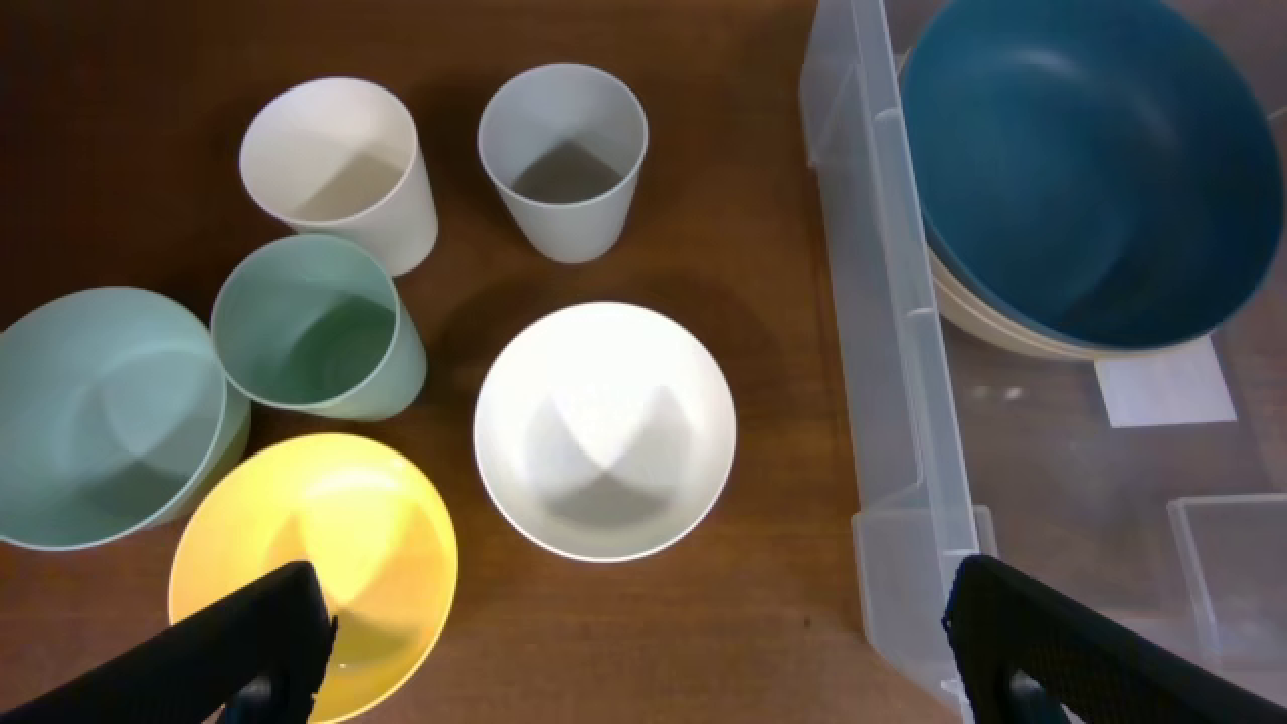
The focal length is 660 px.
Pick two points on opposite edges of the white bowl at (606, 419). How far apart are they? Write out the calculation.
Actual size ≈ 12.1 cm
Opposite edges: (475, 432), (734, 432)
Apparent size = 734 − 475 = 259 px
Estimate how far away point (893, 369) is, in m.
0.250
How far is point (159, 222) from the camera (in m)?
0.368
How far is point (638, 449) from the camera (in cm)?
34.1
